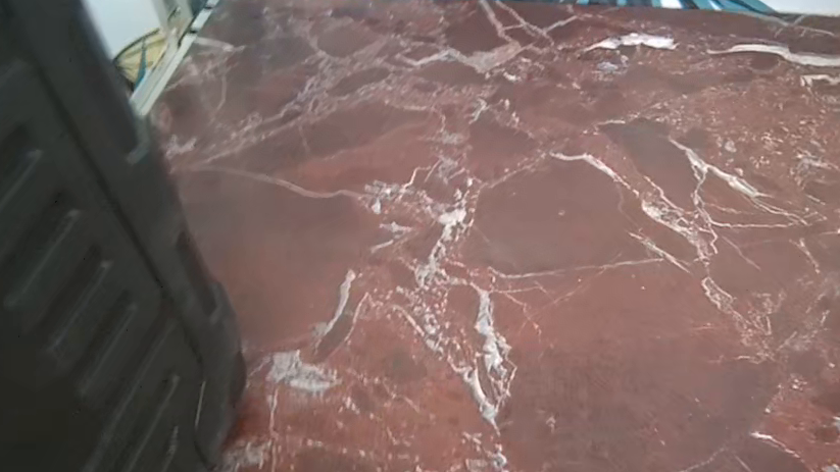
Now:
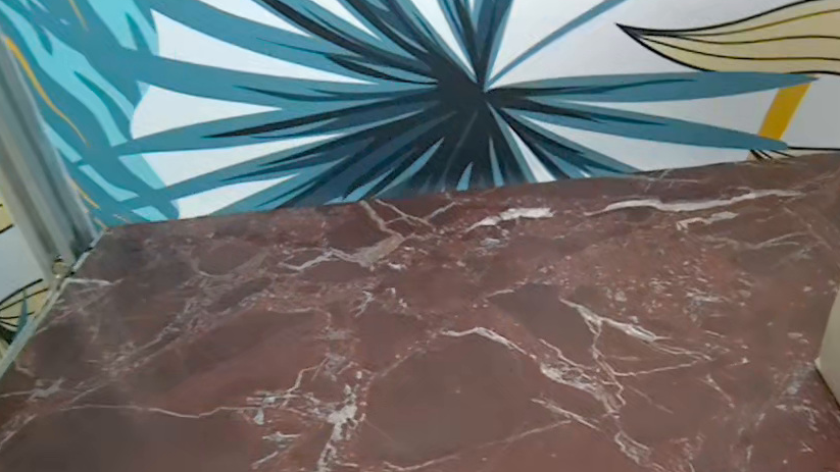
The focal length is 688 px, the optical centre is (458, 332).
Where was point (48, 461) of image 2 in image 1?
[189, 213]
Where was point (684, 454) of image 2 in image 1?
[763, 307]
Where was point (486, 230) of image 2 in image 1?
[604, 53]
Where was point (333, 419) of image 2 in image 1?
[444, 220]
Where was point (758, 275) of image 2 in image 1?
out of view
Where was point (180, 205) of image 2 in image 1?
out of view
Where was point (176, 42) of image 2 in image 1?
out of view
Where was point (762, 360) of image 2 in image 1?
out of view
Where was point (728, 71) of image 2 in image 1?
out of view
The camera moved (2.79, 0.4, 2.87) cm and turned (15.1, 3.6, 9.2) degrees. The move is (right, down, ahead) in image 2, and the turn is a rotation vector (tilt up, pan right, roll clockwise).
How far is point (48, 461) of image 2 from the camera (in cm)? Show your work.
Same point in image 1: (189, 213)
Lens distortion: small
Without the rotation = (189, 213) rotated by (-15.1, -3.6, -9.2) degrees = (137, 443)
Disparity in x = 137 − 48 = 89 px
Pixels from centre = 137 − 458 = -321 px
Depth = (focal length × move right − pixels from centre × move ahead) ÷ disparity = (688 × 2.79 − (-321) × 2.87) ÷ 89 = (1919.52 − (-921.27)) ÷ 89 = 2840.79 ÷ 89 = 31.9 cm
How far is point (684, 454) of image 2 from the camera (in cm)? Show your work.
Same point in image 1: (763, 307)
Lens distortion: small
Without the rotation = (763, 307) rotated by (-15.1, -3.6, -9.2) degrees = (724, 443)
Disparity in x = 724 − 684 = 40 px
Pixels from centre = 724 − 458 = 266 px
Depth = (focal length × move right − pixels from centre × move ahead) ÷ disparity = (688 × 2.79 − 266 × 2.87) ÷ 40 = (1919.52 − 763.42) ÷ 40 = 1156.1 ÷ 40 = 28.9 cm
